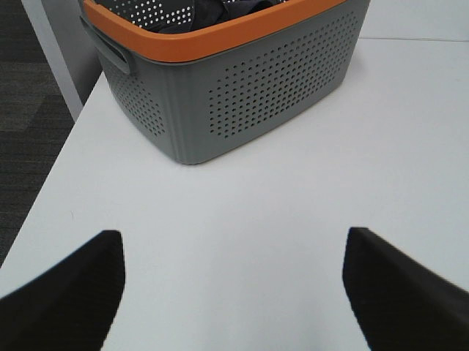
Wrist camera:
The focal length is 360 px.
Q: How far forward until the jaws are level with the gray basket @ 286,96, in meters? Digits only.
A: 0.377
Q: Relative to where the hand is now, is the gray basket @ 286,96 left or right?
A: right
